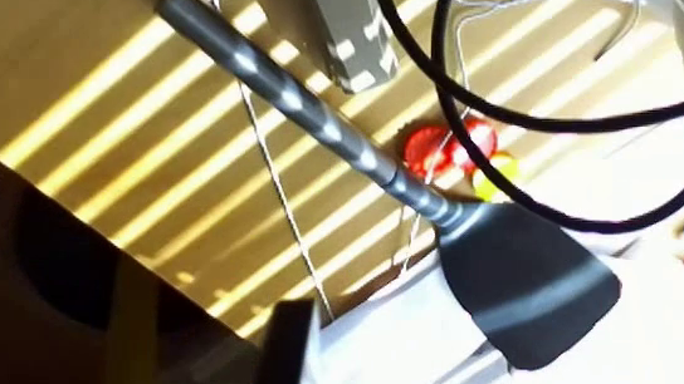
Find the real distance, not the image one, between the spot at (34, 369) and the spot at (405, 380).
Roughly 44.0 inches.
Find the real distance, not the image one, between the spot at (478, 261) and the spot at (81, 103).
Roughly 10.2 inches.
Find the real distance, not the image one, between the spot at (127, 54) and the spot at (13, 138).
Roughly 3.1 inches.
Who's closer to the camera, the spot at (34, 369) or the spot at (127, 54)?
The spot at (127, 54).
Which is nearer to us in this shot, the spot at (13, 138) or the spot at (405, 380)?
The spot at (13, 138).
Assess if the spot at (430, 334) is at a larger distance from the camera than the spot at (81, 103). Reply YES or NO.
YES.
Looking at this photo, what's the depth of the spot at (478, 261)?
Roughly 23.2 inches.
